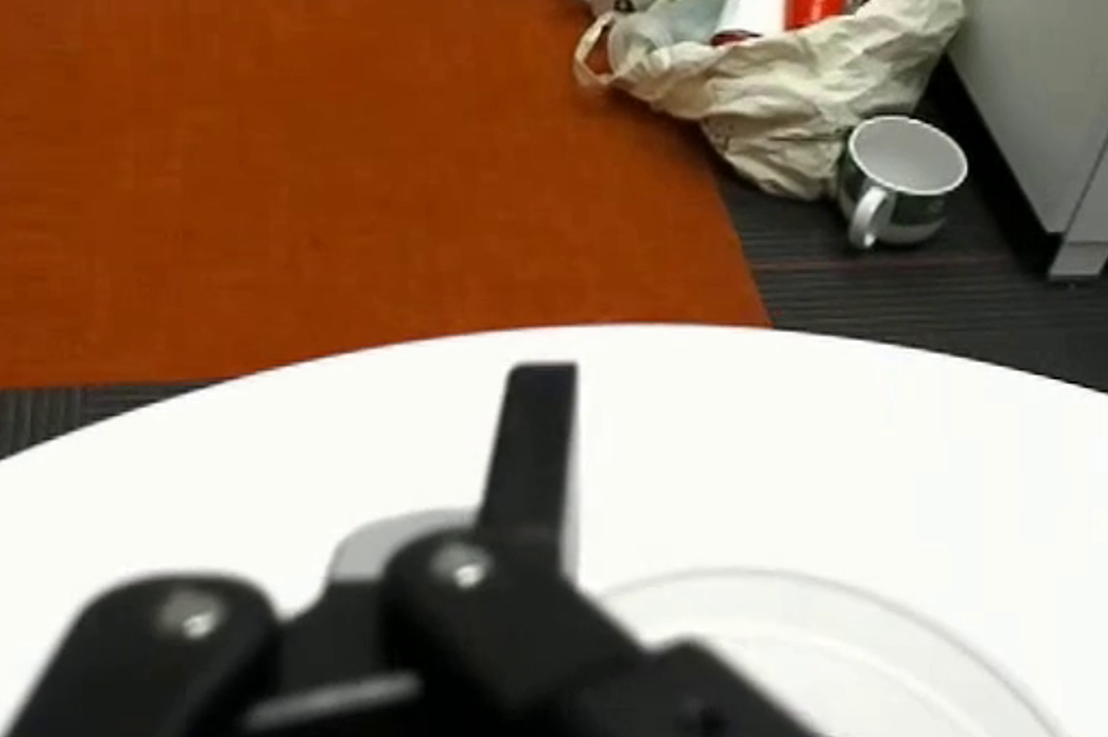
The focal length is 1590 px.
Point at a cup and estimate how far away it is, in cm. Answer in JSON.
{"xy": [903, 163], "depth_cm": 155.5}
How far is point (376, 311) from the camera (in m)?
1.41
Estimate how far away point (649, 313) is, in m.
1.46
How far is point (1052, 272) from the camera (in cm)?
155.1
